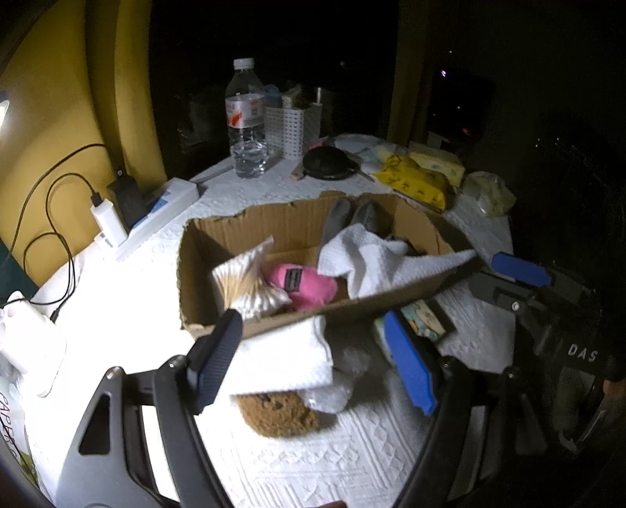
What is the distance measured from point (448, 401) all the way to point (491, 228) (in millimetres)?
460

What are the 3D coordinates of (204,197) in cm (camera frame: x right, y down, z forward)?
(-18.2, -9.3, 37.5)

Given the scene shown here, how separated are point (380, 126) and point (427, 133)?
0.338m

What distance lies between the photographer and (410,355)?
84 millimetres

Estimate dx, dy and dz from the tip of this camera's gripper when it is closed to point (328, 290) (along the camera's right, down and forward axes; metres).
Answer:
(0.016, 0.001, 0.094)

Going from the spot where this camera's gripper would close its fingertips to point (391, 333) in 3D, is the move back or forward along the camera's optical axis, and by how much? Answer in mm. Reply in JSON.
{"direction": "back", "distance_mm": 23}

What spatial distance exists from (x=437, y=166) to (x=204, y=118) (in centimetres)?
57.5

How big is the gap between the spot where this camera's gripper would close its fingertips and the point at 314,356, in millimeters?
53

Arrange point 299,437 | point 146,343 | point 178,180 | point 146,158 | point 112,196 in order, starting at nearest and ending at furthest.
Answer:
1. point 299,437
2. point 146,343
3. point 112,196
4. point 146,158
5. point 178,180

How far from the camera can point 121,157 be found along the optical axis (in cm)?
24.7

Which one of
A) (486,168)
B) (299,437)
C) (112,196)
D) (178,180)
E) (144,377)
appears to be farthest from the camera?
(486,168)

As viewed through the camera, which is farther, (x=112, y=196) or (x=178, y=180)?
(x=178, y=180)

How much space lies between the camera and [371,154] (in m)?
0.478

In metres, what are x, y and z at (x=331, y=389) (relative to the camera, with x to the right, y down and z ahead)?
(0.014, 0.098, 0.151)

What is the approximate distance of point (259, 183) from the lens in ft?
1.352

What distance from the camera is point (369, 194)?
280 mm

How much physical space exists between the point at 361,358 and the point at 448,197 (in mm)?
409

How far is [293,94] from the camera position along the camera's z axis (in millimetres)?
393

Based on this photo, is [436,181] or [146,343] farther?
[436,181]

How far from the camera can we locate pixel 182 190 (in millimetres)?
343

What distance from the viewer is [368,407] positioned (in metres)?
0.176

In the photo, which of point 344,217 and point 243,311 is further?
point 344,217

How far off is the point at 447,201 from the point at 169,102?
570 mm

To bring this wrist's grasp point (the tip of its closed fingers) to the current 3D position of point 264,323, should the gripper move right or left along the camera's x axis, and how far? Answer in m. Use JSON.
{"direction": "left", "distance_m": 0.033}

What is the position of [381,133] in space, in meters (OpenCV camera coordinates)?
(0.269, -0.452, 0.805)

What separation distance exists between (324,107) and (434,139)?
743 mm

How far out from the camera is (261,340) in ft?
0.588
